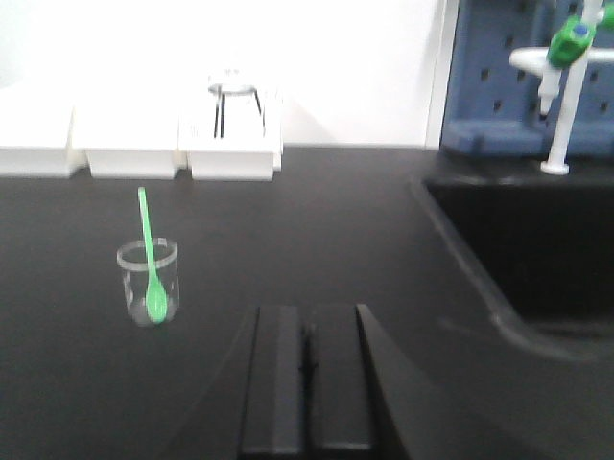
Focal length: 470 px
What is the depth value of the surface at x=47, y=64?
About 88.4 centimetres.
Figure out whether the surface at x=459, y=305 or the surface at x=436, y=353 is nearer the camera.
The surface at x=436, y=353.
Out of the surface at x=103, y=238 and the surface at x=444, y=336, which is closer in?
The surface at x=444, y=336.
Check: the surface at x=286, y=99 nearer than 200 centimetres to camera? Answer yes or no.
Yes.
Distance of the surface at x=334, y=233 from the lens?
About 58.8 centimetres.
